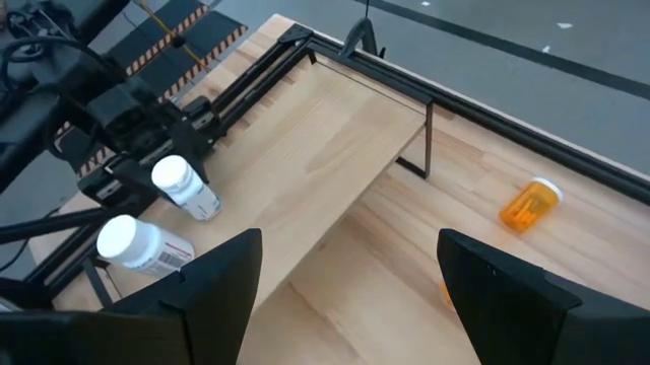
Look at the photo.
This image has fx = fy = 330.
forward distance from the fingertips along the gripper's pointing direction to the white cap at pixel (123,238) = 0.176 metres
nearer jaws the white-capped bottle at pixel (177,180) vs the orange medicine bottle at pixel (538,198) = the white-capped bottle
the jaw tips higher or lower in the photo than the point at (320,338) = higher
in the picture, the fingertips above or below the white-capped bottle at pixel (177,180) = below
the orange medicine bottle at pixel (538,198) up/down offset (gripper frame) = down: 0.111 metres
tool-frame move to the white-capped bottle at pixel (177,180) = left: 0.164 metres, down: 0.062 metres, forward: 0.230 metres
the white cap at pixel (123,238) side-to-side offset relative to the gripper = left: 0.199 metres
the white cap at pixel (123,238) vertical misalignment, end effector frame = down: 0.101 metres
